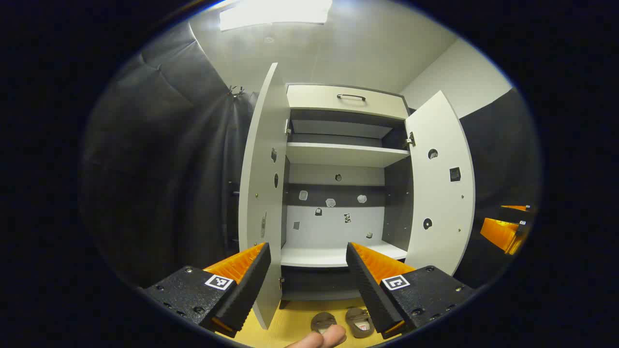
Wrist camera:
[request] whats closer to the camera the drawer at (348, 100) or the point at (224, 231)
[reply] drawer at (348, 100)
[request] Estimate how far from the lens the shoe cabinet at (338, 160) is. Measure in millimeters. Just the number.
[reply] 669
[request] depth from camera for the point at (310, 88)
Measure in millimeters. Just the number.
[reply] 551
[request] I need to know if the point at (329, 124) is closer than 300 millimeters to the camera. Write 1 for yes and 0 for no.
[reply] 0
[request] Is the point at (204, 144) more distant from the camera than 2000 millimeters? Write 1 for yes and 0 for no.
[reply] 0
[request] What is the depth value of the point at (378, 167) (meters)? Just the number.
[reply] 0.755
